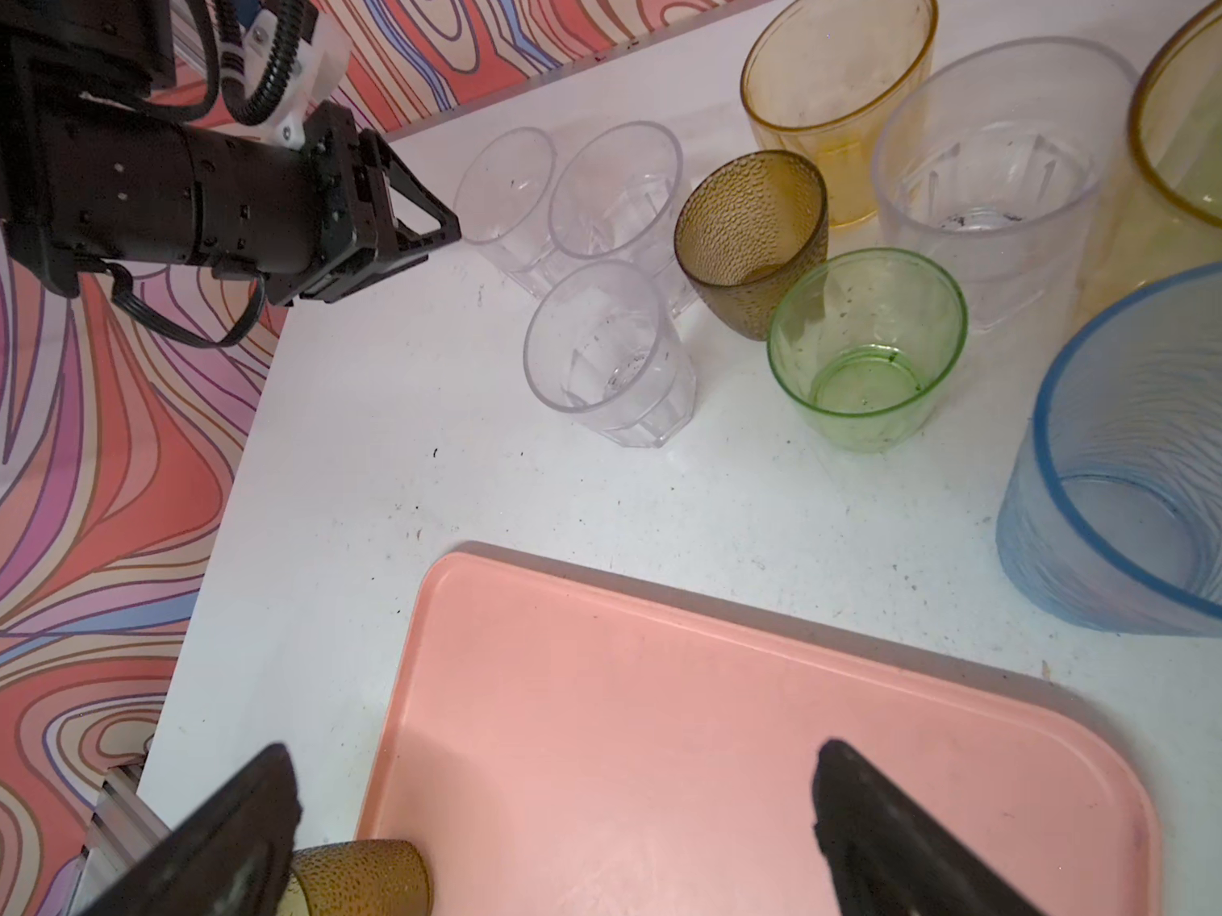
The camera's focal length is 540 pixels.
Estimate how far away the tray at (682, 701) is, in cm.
28.7
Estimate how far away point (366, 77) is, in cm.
61.0
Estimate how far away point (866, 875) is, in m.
0.080
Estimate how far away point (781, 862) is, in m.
0.254
